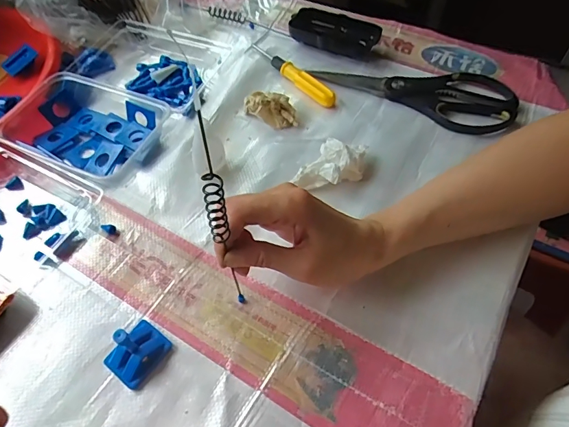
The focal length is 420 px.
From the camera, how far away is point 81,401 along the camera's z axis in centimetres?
30.0

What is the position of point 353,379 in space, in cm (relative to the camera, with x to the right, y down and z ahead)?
(4.9, 12.0, 30.6)

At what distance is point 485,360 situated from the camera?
31.5 centimetres

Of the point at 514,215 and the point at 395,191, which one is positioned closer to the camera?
the point at 514,215

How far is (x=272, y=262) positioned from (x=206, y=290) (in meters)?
0.086

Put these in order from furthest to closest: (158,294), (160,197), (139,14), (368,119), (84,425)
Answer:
(139,14) > (368,119) > (160,197) > (158,294) > (84,425)

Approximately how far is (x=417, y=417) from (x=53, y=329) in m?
0.286

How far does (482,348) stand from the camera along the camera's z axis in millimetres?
320

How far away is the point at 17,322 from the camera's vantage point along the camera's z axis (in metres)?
0.335

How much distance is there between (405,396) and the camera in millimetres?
298

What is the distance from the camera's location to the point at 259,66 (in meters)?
0.512

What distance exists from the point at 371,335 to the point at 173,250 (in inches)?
7.17

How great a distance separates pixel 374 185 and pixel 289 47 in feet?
0.801

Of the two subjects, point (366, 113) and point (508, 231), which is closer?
point (508, 231)

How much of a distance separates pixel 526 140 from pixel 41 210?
0.446 metres

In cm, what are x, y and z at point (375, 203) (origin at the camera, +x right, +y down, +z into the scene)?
(8.7, -1.0, 41.1)

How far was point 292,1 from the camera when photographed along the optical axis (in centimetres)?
58.7

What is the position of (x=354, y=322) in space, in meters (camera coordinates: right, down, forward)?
(0.054, 0.085, 0.331)

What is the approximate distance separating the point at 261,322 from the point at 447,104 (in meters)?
0.307

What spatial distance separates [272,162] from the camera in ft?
1.422

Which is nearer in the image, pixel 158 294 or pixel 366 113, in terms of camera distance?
pixel 158 294

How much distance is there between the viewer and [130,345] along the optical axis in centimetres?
30.4

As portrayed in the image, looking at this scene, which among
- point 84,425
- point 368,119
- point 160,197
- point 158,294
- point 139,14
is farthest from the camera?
point 139,14
